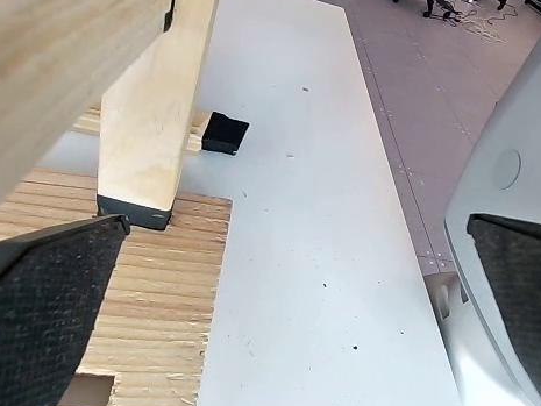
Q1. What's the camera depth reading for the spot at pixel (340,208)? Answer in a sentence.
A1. In camera coordinates, the spot at pixel (340,208) has a depth of 27.2 centimeters.

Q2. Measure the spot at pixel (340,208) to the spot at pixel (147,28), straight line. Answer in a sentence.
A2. The vector from the spot at pixel (340,208) to the spot at pixel (147,28) has a length of 19.2 centimeters.

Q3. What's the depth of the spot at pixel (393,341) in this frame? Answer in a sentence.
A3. The spot at pixel (393,341) lies at roughly 20.4 centimeters from the camera.

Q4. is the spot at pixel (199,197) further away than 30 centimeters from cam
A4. No.

